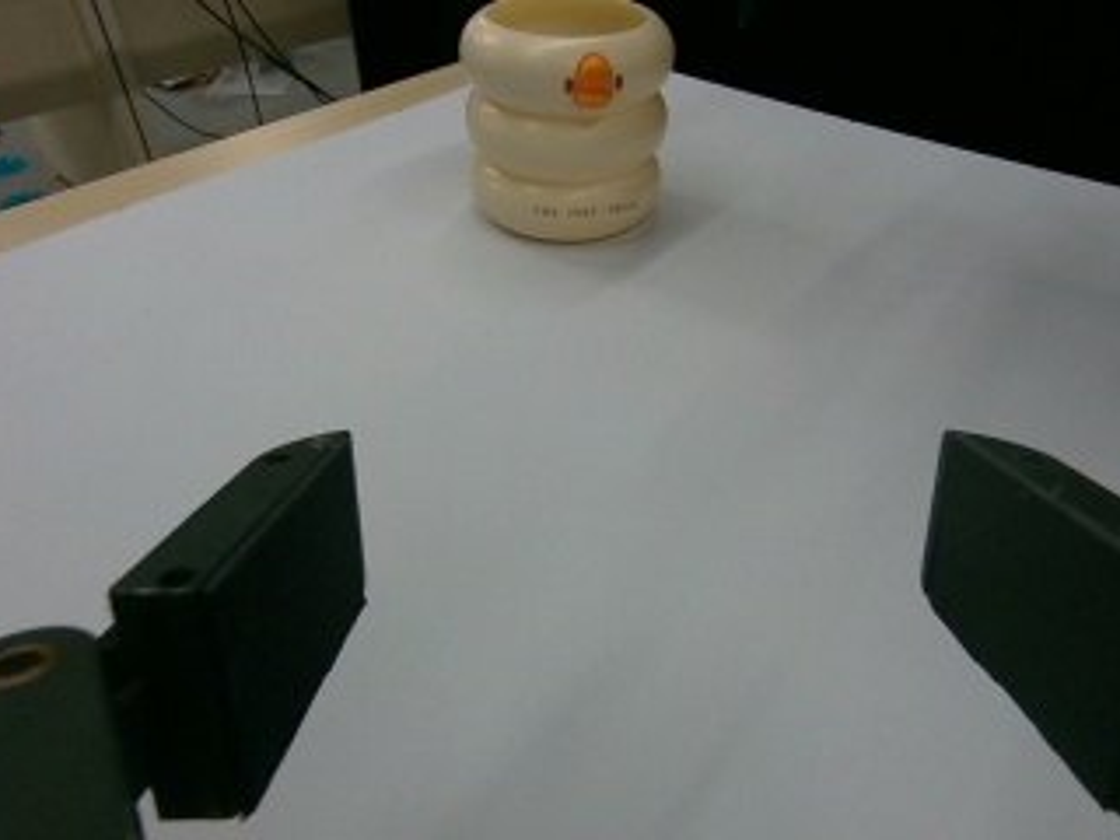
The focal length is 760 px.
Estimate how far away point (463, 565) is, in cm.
24.3
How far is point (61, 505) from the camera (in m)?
0.255
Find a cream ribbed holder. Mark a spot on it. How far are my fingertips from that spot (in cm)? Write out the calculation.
Where the fingertips would meet: pixel (649, 470), depth ≈ 11.4 cm
Cream ribbed holder: pixel (572, 117), depth ≈ 34.7 cm
Forward = object depth - fingertip depth = 34.7 - 11.4 = 23.3 cm
Right of the fingertips ≈ -1.5 cm
Down from the fingertips ≈ -14.6 cm
Total distance = √(forward² + right² + down²) = √(23.3² + (-1.5)² + (-14.6)²) = 27.5 cm
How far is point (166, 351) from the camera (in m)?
0.320
